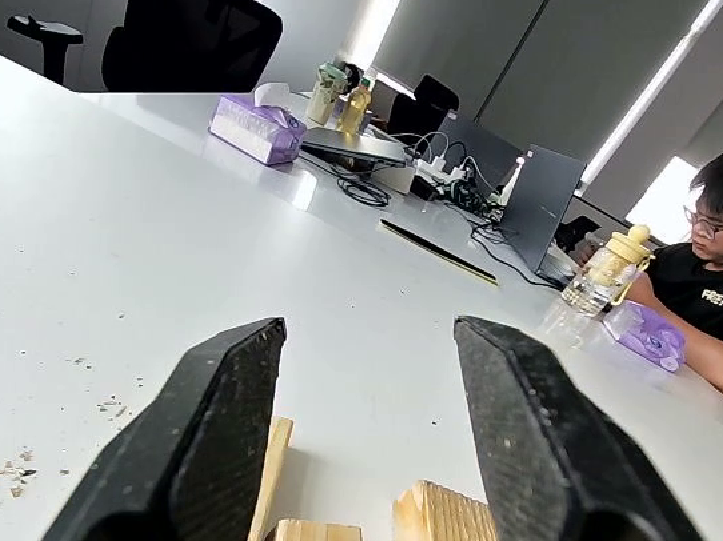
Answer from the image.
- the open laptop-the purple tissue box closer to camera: The purple tissue box.
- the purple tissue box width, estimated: 73 mm.
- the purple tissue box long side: 129 mm.
